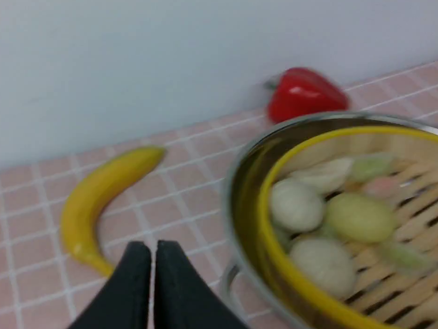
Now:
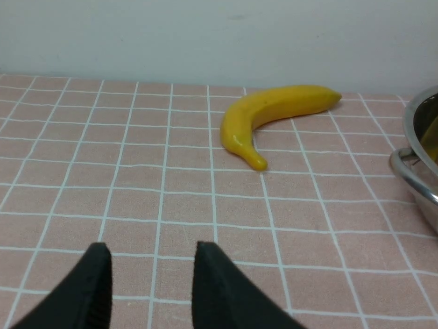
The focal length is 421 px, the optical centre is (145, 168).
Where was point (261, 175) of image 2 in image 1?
hidden
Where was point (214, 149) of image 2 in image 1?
[63, 259]
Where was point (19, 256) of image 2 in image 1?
out of view
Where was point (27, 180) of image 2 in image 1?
out of view
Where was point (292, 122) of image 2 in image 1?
[128, 193]
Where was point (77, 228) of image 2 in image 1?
out of view
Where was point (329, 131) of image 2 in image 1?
[164, 193]
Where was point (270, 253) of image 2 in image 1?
out of view
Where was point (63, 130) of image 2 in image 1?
out of view
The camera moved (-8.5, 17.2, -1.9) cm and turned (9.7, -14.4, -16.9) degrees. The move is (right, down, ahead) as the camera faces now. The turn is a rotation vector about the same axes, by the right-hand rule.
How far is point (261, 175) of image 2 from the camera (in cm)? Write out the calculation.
Match in image 1: hidden, so can't triangulate
Depth ≈ 40.7 cm
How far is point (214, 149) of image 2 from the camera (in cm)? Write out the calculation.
Match in image 1: (63, 259)
Lens distortion: small
Corrected for the turn = (63, 259) rotated by (-9.7, 14.4, 16.9) degrees = (133, 320)
Disparity in y = 320 − 149 = 171 px
Pixels from centre = 320 − 168 = 152 px
Depth = (focal length × move down − pixels from centre × move ahead) / disparity = (421 × 17.2 − 152 × (-1.9)) / 171 = (7241.2 − (-288.8)) / 171 = 7530 / 171 = 44.0 cm
